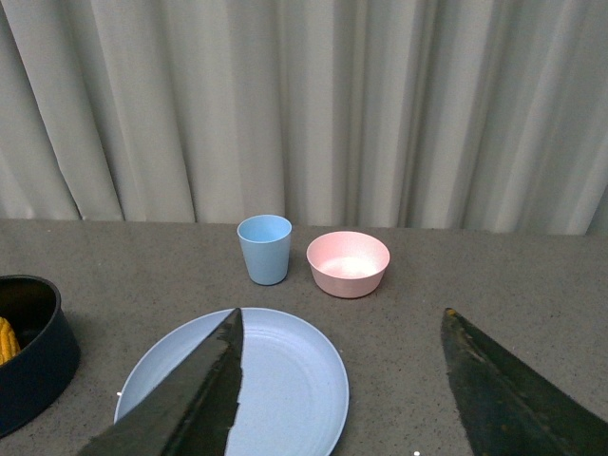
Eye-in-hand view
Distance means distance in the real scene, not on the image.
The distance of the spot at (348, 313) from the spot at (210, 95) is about 401mm.
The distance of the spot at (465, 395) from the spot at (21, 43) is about 722mm.
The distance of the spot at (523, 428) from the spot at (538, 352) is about 454mm.
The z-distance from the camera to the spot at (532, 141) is 610mm.
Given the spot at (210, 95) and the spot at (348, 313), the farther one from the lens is the spot at (210, 95).
